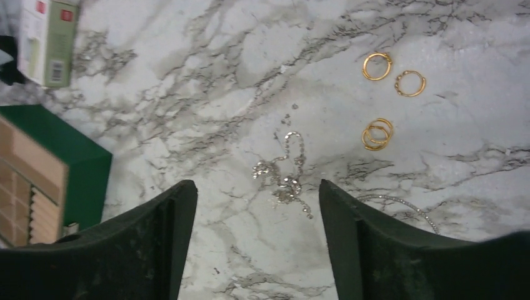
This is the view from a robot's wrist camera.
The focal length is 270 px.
**How far does the TCP still need to travel forward to reach the level of the box seen at (49, 17), in cm? Number only.**
25.4

**is the box seen at (49, 17) on the gripper's right side**
no

